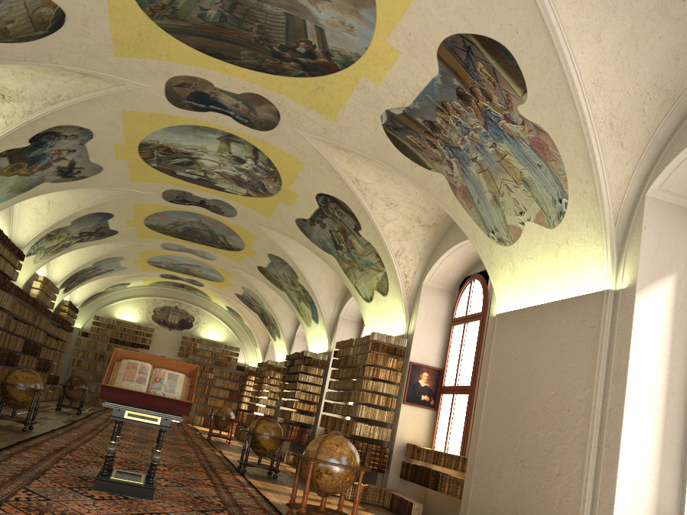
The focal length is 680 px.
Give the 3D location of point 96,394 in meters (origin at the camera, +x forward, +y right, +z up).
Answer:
(37.87, -13.94, -7.76)

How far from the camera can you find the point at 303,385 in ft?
76.1

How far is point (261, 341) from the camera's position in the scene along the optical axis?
38885mm

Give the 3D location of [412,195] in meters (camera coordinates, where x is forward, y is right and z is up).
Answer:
(15.15, 1.54, 1.37)

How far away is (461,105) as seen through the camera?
1051 cm

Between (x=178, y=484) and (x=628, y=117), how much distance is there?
8.97 metres

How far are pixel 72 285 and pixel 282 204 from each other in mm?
17096

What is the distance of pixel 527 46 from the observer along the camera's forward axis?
869 centimetres

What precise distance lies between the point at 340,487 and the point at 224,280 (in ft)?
77.1

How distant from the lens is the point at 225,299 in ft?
124

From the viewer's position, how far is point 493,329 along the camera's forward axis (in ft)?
40.4

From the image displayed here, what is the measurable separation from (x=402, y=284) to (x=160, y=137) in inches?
271

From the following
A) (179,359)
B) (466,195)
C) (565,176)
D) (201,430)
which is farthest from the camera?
(179,359)

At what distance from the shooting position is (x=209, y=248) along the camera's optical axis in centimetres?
2771

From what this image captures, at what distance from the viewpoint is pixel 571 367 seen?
9.53 m

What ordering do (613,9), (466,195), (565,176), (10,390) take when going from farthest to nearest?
(10,390)
(466,195)
(565,176)
(613,9)

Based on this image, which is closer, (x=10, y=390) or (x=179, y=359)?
(x=10, y=390)

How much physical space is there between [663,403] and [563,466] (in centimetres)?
155

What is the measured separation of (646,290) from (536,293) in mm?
2307

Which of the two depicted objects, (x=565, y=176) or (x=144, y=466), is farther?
(x=144, y=466)

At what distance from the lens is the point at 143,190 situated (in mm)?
20789

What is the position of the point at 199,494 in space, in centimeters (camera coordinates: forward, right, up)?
(1076, -231, -381)

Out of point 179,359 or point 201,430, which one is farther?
point 179,359
